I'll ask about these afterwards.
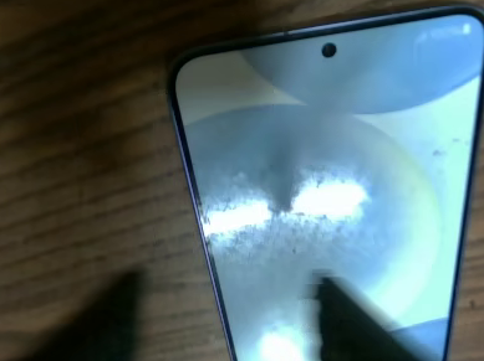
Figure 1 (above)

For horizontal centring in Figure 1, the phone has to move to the left.
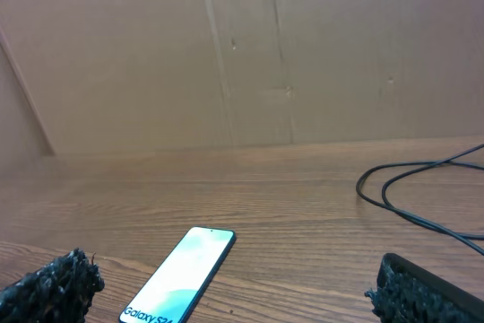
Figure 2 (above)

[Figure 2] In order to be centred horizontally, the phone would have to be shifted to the right.
